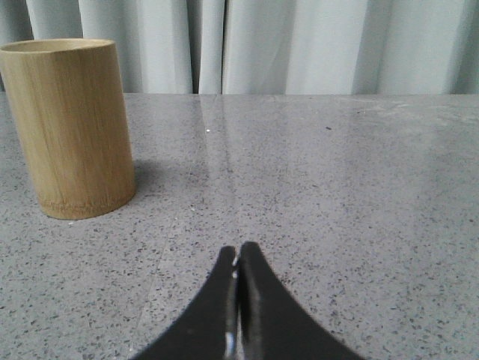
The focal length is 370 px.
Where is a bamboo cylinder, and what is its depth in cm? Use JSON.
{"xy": [69, 126], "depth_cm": 25.8}
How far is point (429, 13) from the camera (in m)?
0.620
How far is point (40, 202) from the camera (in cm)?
29.3
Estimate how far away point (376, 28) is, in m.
0.639
